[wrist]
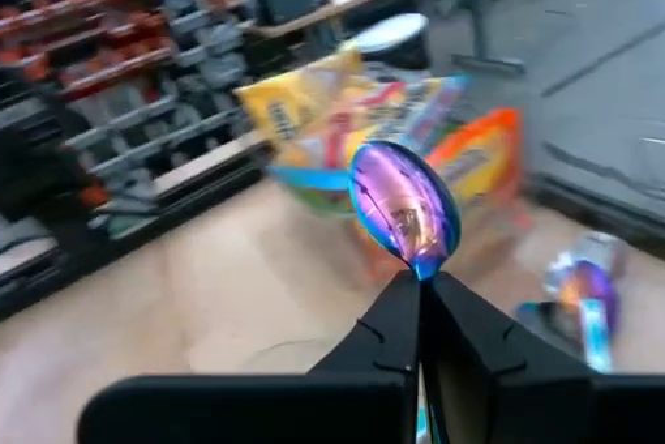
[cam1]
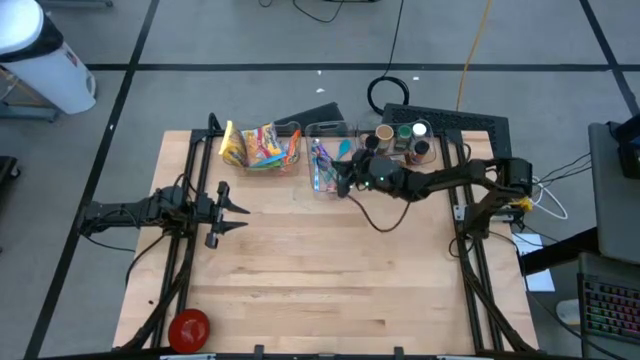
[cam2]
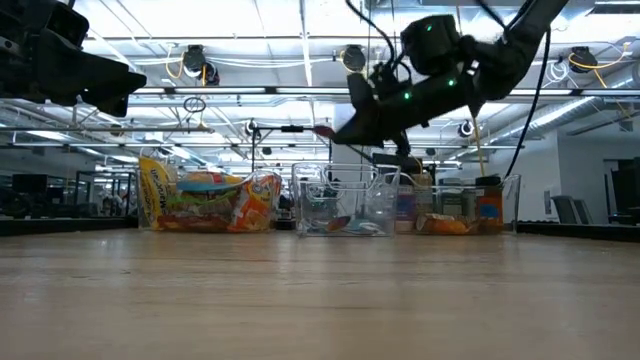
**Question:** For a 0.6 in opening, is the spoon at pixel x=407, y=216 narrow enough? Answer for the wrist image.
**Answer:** No.

